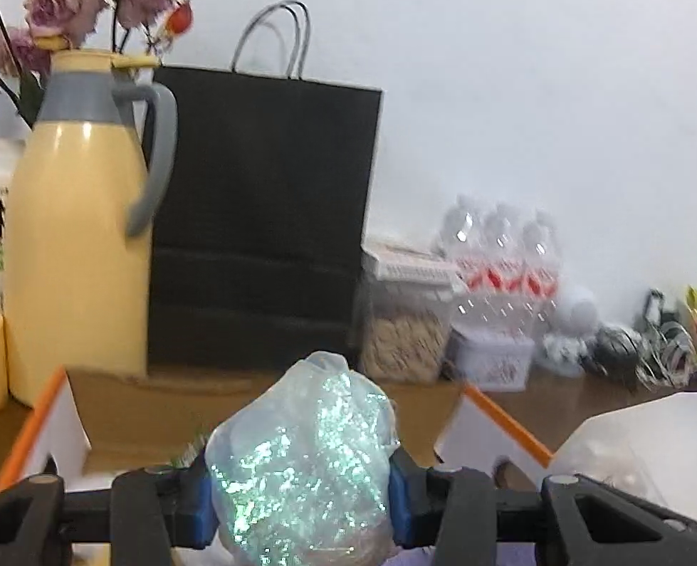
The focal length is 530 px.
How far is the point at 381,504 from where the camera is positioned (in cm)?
11.9

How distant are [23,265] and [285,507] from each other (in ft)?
1.23

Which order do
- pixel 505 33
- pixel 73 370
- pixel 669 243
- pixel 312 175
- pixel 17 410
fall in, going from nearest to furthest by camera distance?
pixel 73 370
pixel 17 410
pixel 312 175
pixel 505 33
pixel 669 243

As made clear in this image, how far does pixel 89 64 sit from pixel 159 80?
142 mm

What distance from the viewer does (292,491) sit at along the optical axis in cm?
11.9

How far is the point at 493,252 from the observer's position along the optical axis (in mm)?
720

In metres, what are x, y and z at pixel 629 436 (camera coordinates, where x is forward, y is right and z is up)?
(0.150, 0.092, -0.048)

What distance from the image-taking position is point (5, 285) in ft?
1.31

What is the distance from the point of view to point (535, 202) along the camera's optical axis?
75.1 cm

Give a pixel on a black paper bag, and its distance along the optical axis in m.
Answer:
(263, 216), 0.565 m

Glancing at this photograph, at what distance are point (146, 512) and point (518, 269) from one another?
0.69 metres

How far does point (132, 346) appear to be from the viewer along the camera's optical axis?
452 millimetres

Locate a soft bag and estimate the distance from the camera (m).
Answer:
(303, 473), 0.121 m

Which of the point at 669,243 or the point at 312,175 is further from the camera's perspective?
the point at 669,243

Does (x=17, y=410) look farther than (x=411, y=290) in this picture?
No

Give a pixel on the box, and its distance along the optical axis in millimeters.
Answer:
(490, 435), 391 millimeters

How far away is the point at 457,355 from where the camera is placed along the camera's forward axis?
643 mm

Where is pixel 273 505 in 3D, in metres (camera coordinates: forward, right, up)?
(0.117, -0.017, -0.052)

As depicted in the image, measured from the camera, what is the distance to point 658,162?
2.579ft

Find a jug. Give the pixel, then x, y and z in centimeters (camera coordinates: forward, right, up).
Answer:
[80, 245], at (38.9, -21.4, 3.2)

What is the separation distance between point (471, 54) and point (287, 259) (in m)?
0.39
